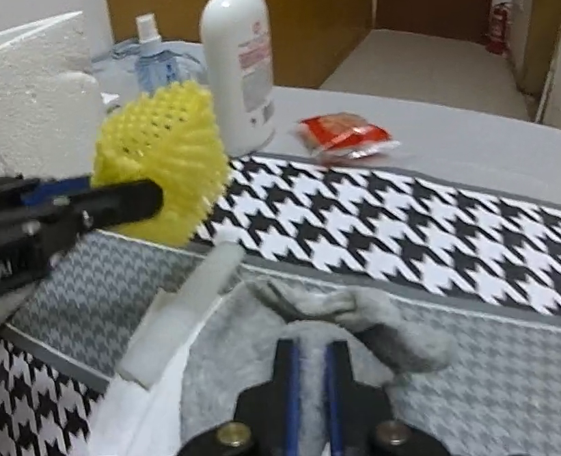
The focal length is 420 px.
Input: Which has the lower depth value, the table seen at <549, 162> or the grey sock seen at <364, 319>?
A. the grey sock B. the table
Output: A. the grey sock
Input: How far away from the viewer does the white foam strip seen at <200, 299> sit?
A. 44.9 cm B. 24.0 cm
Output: B. 24.0 cm
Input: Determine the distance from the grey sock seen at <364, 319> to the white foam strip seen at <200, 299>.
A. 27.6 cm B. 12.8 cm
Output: B. 12.8 cm
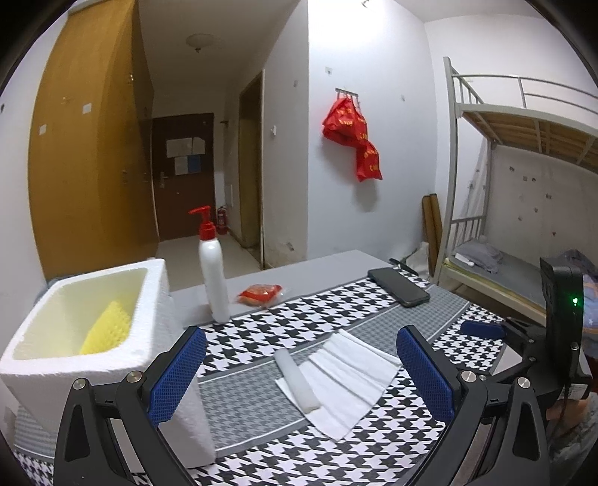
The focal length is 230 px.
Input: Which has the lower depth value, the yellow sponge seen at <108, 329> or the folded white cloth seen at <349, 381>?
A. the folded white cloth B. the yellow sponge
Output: B. the yellow sponge
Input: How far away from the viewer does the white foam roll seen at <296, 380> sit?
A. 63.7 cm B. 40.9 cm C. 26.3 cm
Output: C. 26.3 cm
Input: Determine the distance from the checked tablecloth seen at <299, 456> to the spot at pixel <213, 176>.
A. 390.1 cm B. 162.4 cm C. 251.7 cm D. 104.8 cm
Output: A. 390.1 cm
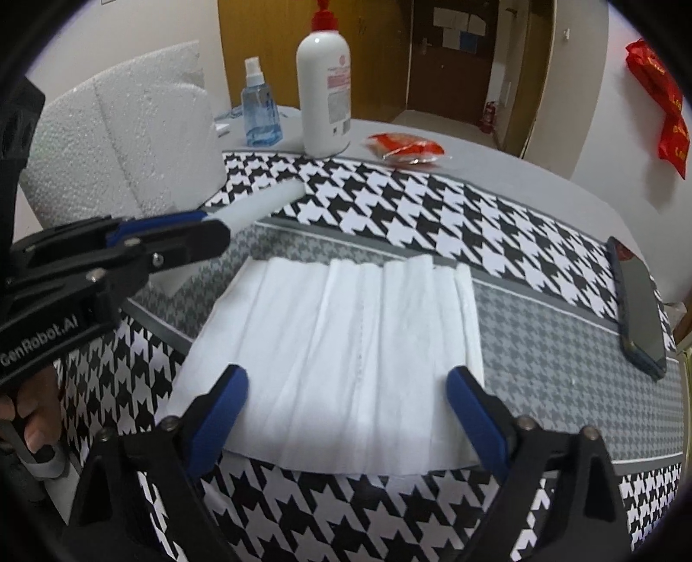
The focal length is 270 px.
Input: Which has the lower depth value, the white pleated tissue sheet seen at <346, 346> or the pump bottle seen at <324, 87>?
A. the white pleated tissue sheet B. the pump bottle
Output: A. the white pleated tissue sheet
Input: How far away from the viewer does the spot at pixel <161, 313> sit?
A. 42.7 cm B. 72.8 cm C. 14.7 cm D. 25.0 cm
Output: C. 14.7 cm
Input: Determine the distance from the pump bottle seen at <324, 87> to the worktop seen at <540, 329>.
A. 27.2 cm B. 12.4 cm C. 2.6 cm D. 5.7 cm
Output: A. 27.2 cm
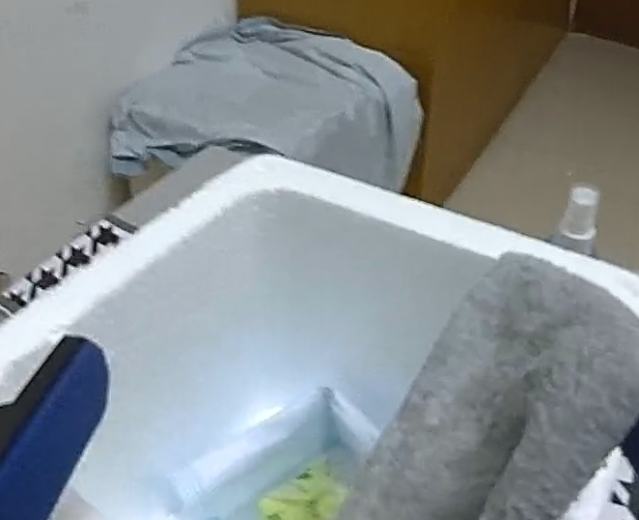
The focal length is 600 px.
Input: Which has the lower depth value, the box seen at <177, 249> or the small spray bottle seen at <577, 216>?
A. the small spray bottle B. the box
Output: B. the box
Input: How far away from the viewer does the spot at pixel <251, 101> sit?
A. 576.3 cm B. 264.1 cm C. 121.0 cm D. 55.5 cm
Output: C. 121.0 cm
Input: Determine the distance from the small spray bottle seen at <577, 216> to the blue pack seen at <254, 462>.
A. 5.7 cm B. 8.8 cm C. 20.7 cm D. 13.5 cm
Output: C. 20.7 cm
